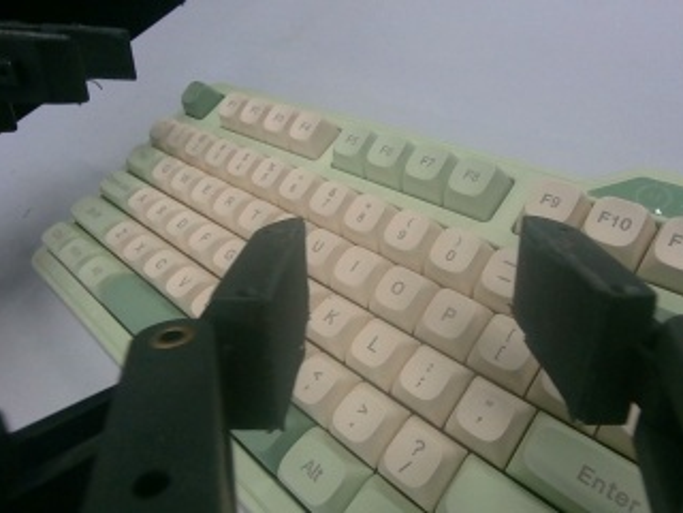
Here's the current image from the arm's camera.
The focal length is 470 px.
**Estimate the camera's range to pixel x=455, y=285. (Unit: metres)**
0.14 m

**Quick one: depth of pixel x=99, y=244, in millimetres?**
229 mm

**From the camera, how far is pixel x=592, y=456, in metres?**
0.10 m

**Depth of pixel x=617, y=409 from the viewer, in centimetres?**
7 cm

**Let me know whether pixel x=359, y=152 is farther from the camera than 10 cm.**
yes

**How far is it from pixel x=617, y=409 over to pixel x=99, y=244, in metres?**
0.22 m

